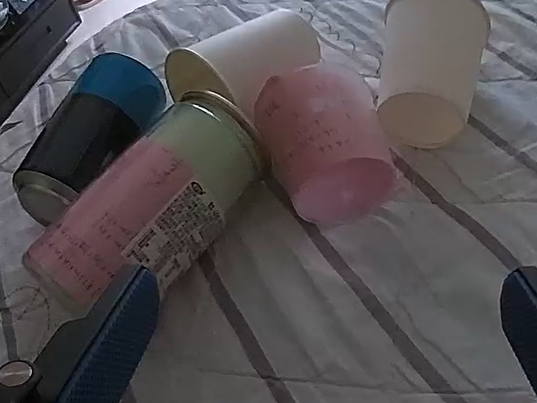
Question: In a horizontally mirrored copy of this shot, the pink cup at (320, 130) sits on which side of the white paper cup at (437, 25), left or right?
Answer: Right.

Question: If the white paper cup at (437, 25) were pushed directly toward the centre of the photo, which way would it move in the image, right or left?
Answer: Left.

